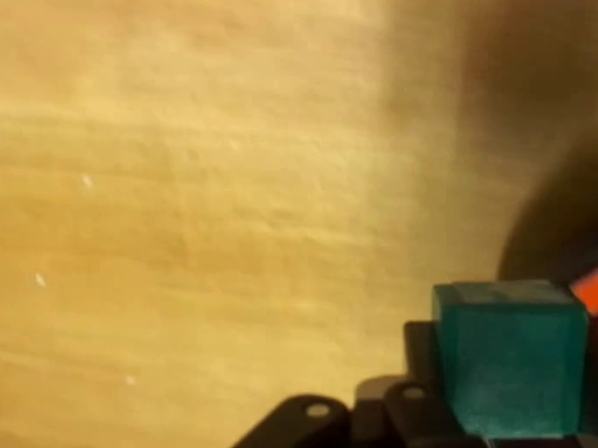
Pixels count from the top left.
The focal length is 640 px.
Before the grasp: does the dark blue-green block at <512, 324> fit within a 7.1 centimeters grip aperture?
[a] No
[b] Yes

[b] Yes

